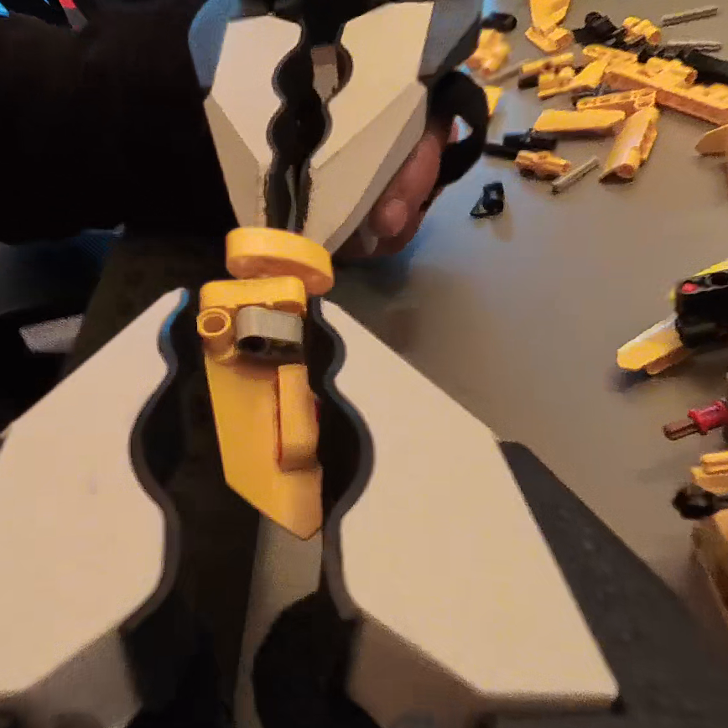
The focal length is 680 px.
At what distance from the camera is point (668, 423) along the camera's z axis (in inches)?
8.53

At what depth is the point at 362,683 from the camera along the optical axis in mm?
73

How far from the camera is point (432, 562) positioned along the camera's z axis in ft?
0.256

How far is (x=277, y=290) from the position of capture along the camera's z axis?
0.468ft

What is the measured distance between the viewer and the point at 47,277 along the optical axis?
0.445 meters

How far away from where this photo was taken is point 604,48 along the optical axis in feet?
1.197

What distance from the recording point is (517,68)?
1.253 feet

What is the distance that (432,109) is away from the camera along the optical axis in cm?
21.2

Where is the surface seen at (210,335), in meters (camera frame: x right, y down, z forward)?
(-0.033, -0.006, 0.137)

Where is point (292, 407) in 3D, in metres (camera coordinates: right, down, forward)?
(-0.016, 0.009, 0.140)

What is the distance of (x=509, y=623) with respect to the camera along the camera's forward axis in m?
0.072

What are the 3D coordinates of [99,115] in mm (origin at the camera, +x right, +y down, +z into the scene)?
(-140, -130, 336)
